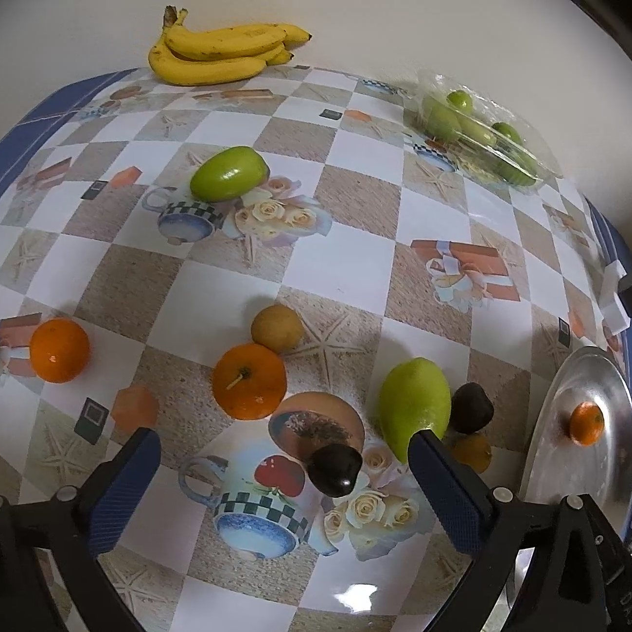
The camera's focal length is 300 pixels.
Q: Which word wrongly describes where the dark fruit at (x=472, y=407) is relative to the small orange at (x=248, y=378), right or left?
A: left
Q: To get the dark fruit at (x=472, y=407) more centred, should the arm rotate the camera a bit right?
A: yes
